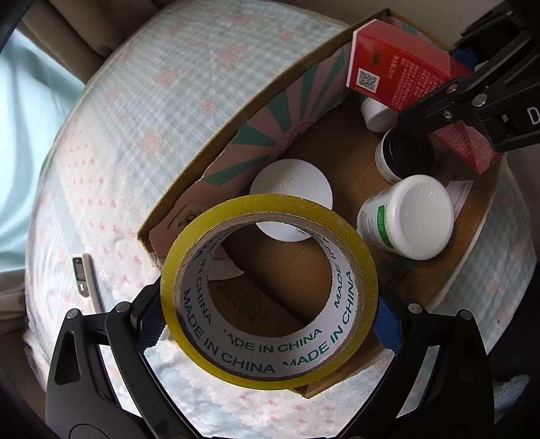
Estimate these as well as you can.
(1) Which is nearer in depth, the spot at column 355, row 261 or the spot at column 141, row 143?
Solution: spot at column 355, row 261
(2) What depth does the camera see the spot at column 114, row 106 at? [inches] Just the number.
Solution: 10.7
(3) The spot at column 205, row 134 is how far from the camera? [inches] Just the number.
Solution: 9.1
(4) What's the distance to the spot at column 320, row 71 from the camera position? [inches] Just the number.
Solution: 5.2
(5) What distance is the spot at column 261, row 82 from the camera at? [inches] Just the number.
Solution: 8.9
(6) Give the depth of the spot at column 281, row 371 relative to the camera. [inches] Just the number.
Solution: 3.0
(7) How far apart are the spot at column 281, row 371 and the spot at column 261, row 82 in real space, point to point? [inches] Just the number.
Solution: 10.9
